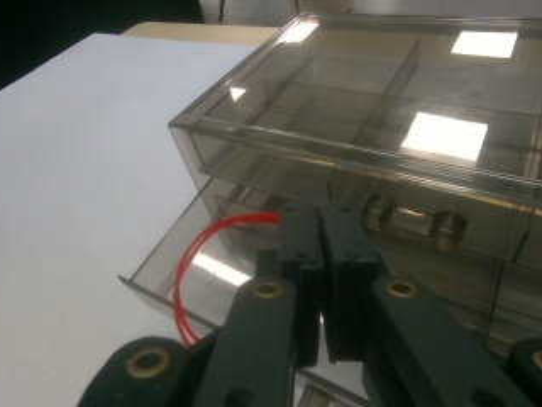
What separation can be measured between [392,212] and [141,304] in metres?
0.178

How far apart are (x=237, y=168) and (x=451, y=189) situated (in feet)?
0.320

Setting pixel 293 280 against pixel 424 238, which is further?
pixel 424 238

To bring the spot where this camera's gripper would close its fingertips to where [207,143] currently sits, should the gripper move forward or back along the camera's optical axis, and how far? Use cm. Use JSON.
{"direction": "forward", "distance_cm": 6.4}

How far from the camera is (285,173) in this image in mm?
163

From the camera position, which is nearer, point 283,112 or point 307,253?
point 307,253

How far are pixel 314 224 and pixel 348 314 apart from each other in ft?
0.079

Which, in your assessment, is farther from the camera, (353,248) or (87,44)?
(87,44)

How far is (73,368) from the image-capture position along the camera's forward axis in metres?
0.221

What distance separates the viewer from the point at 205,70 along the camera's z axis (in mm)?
444

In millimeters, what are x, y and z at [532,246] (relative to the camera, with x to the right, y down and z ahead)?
(90, 15, 123)

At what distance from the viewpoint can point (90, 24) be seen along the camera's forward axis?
3.273 ft

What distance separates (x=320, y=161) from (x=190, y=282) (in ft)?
0.463

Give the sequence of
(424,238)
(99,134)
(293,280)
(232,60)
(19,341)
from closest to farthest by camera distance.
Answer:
(293,280) → (424,238) → (19,341) → (99,134) → (232,60)

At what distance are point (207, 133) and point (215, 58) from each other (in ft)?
1.068

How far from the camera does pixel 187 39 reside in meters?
0.584

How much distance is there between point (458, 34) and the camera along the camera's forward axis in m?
0.216

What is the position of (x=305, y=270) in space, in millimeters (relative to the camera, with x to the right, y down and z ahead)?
(7, 13, 74)

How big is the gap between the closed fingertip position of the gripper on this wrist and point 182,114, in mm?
100

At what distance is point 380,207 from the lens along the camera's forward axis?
13.8 cm

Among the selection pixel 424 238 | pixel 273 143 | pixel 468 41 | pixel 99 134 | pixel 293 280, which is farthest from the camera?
pixel 99 134

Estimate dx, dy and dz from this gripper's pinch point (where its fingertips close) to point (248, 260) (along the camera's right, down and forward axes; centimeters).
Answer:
(-2.6, 3.1, 13.4)

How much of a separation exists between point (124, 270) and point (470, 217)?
0.739 ft

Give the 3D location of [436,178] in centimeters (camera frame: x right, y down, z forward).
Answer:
(5.6, -0.8, 12.3)

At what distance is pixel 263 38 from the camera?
51.3 centimetres

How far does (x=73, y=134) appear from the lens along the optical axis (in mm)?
401

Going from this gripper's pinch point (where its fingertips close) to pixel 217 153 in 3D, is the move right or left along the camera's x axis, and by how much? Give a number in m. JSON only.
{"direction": "left", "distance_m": 0.037}
